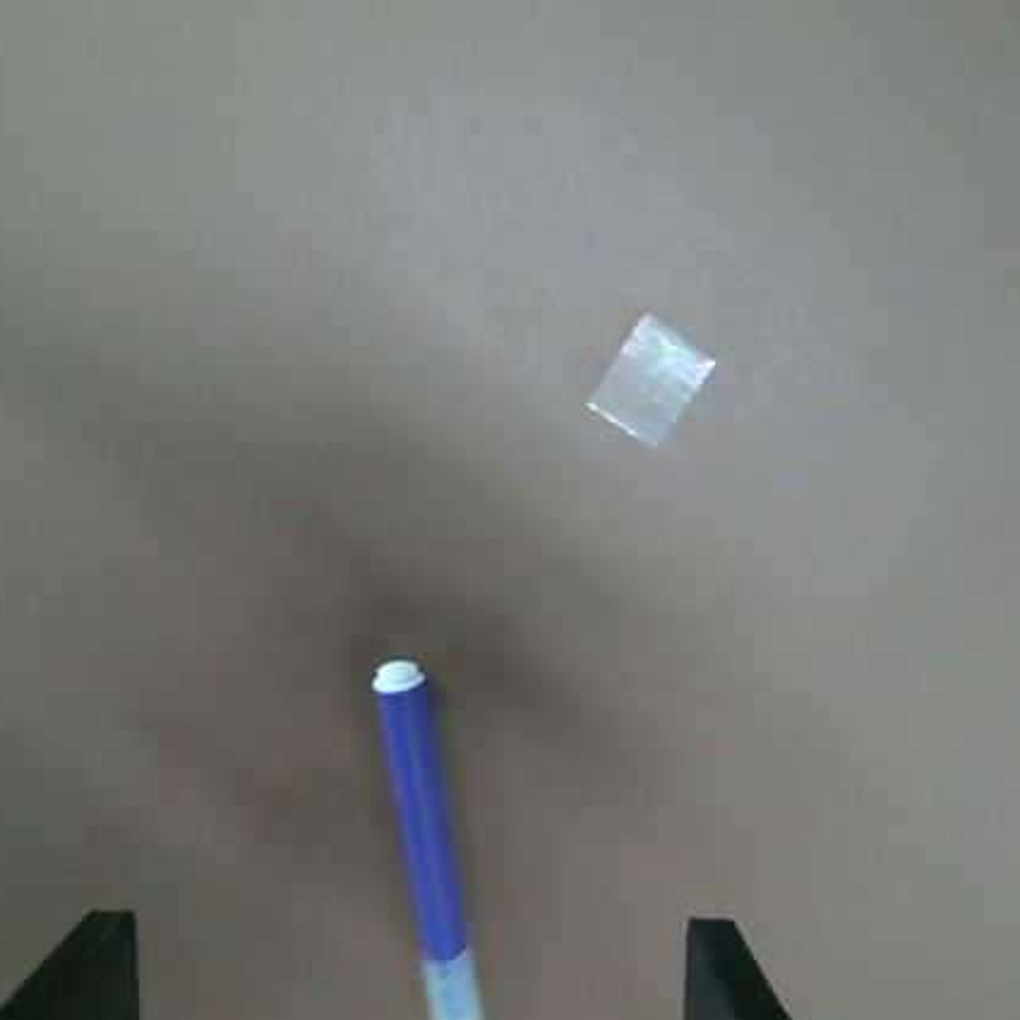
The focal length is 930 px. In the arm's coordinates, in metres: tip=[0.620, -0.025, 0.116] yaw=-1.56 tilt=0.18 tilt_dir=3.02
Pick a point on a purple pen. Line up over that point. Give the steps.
Purple pen: pixel (404, 706)
Going straight down, the gripper lands at: (448, 683)
Error right in the image ~ -0.013 m
Error up in the image ~ -0.003 m
Image right, in the arm's axes = (cos(yaw), sin(yaw)) = (cos(-1.56), sin(-1.56)) = (0.011, -1.000)
Image up, in the arm's axes = (-sin(yaw), cos(yaw)) = (1.000, 0.011)
Move = error right * image right + error up * image up = -0.013 * (0.011, -1.000) + (-0.003) * (1.000, 0.011) = (-0.003, 0.013) m
Goal = tip + move = (0.620, -0.025) + (-0.003, 0.013) = (0.617, -0.012) m
Length of the move = sqrt((-0.003)**2 + 0.013**2) = 0.013 m
Lined up before moving (within 0.02 m)? 0.013 < 0.02, so yes
